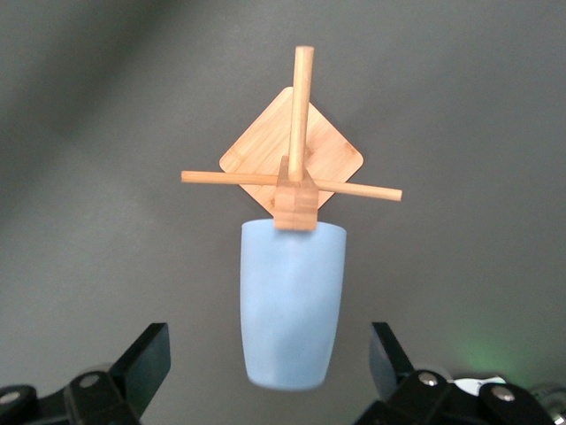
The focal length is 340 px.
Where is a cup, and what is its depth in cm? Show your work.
Location: (292, 272)
Edges: (241, 303), (339, 308)
Apparent span = √((339 - 241)² + (308 - 303)²) = 98 px
Actual span ≈ 6.7 cm
Distance = focal length · actual span / apparent span = 340 · 6.7 / 98 = 23.2 cm
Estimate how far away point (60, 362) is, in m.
0.602
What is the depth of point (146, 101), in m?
0.507
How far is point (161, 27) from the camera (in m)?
0.485
